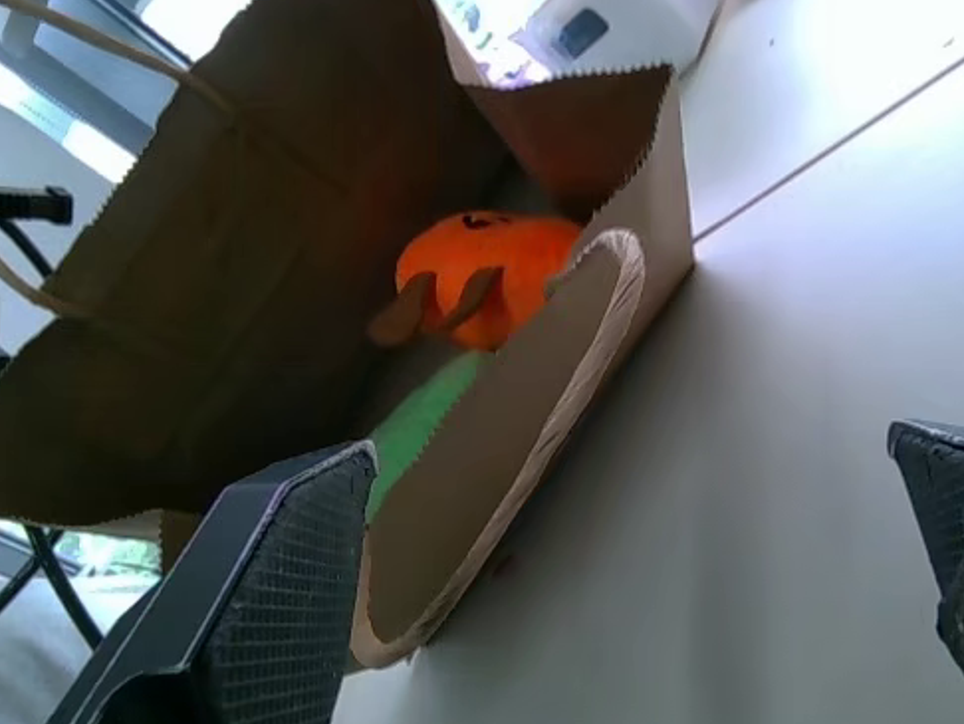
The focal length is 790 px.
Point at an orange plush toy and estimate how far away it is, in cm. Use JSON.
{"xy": [473, 276], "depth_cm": 27.5}
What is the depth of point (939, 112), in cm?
24.3
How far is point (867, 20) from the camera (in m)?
0.31
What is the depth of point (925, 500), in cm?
9.7
